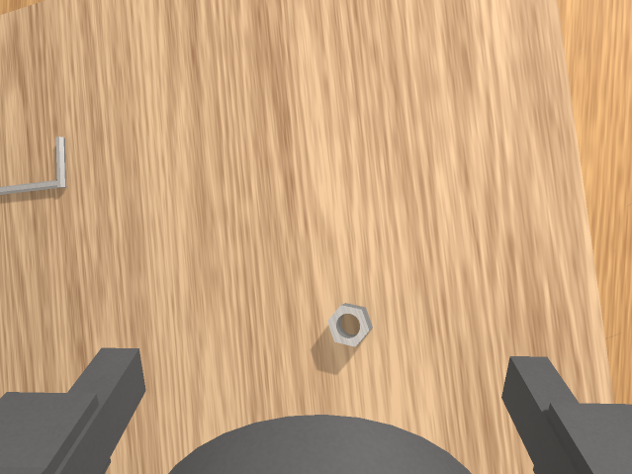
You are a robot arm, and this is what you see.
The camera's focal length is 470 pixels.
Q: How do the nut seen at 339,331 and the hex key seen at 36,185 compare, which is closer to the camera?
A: The nut
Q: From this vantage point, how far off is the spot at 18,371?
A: 12.4 inches
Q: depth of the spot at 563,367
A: 8.4 inches
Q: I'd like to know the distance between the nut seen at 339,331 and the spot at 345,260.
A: 1.4 inches
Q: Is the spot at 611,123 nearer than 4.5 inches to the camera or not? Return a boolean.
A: False
